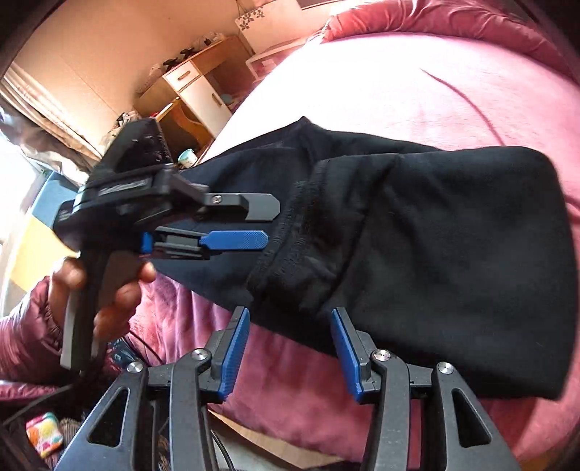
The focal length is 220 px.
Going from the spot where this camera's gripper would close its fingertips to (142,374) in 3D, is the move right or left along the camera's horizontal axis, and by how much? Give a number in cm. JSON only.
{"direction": "left", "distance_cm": 5.3}

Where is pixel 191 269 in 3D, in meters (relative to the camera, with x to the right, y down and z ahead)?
(-0.108, 0.017, 0.238)

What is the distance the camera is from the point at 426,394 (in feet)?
0.196

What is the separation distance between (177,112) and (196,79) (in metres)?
0.348

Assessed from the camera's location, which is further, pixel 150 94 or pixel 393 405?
pixel 150 94

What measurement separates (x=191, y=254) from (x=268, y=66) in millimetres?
1891

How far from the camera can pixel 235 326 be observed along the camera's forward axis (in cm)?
9.9

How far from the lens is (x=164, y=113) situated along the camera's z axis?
104.3 cm

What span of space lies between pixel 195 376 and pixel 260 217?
5.27 inches

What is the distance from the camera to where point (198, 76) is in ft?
3.841

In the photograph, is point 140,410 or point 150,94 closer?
point 140,410

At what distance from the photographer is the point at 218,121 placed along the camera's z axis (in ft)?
4.747

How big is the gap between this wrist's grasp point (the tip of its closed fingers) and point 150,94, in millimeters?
1895

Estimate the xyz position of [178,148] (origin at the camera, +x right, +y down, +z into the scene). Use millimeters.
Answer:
(-829, -807, 1424)

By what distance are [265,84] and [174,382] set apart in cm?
68.6

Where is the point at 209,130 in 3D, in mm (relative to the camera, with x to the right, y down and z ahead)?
(-568, -914, 1397)

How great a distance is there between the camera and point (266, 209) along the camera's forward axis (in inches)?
7.03

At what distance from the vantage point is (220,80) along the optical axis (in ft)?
5.559

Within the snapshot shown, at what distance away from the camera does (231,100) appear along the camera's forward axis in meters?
1.573

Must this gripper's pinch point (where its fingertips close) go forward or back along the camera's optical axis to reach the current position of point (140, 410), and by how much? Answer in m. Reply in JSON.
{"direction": "back", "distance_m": 0.084}

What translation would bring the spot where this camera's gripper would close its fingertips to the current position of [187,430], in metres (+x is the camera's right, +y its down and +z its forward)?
(-0.028, 0.012, -0.087)

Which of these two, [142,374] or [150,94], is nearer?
[142,374]

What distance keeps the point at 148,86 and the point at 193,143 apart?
75.2 centimetres

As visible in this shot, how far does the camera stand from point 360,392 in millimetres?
63

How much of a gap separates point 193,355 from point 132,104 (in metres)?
2.158
